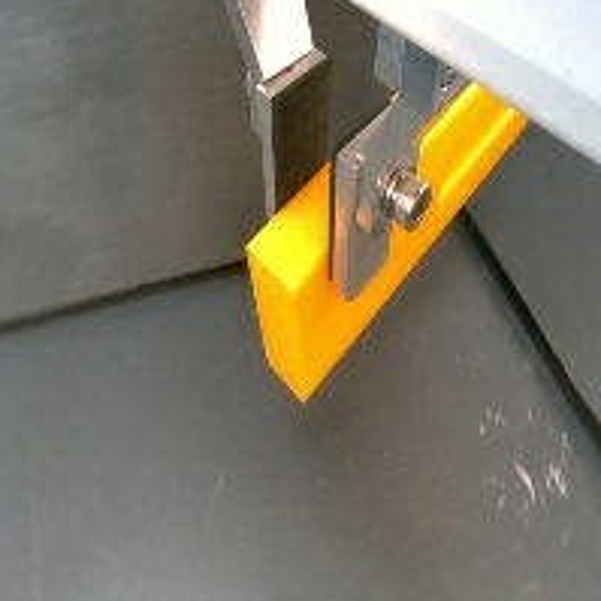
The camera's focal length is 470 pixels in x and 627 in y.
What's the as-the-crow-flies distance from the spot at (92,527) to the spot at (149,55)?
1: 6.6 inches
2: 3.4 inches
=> 1
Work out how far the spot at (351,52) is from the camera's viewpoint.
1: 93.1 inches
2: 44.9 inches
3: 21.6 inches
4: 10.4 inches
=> 4
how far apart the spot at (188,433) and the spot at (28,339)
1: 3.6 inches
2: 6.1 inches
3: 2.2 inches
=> 1
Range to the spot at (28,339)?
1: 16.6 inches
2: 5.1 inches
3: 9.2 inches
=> 3
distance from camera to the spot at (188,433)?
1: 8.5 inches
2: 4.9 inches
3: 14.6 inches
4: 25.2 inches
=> 1
